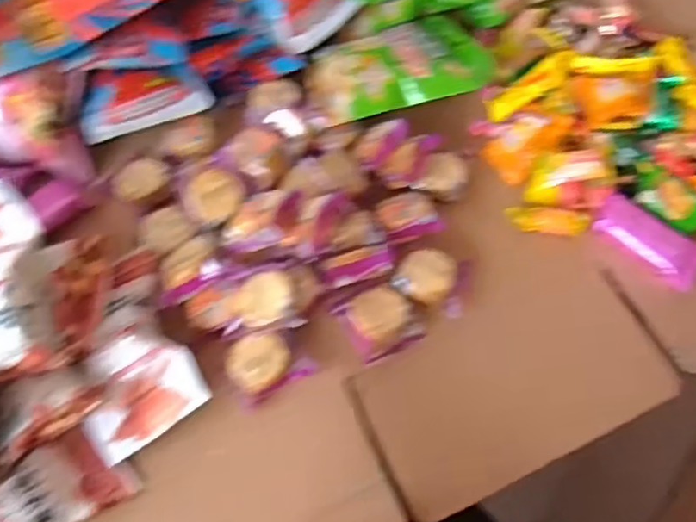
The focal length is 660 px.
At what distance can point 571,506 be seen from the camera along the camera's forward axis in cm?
91.0

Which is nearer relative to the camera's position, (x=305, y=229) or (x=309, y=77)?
(x=305, y=229)

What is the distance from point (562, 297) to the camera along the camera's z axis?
53.6cm

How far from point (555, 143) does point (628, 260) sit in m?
0.116

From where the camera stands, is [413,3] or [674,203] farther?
[413,3]

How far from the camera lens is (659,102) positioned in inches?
21.63

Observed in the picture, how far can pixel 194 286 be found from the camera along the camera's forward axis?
0.480 metres

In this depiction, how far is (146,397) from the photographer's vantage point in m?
0.462

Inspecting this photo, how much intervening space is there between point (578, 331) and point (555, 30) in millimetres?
290

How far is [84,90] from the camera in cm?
56.1

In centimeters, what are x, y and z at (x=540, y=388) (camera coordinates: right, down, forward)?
(16.0, 10.4, 53.5)

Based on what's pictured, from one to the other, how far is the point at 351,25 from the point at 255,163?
19.1cm

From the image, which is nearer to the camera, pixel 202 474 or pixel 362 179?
pixel 202 474

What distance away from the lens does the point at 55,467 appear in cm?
44.1

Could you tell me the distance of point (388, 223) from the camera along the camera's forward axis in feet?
1.675

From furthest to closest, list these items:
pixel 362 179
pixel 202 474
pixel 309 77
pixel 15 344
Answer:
pixel 309 77 → pixel 362 179 → pixel 202 474 → pixel 15 344

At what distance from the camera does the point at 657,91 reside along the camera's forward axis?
55.1cm

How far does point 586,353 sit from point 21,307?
0.409m

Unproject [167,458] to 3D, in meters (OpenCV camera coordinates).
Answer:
(-0.123, 0.137, 0.465)

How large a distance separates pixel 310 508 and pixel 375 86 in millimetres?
336

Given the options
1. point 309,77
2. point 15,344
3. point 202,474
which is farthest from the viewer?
point 309,77

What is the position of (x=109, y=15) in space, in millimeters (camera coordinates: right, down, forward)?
(-183, -192, 526)

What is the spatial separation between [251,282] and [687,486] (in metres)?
0.748
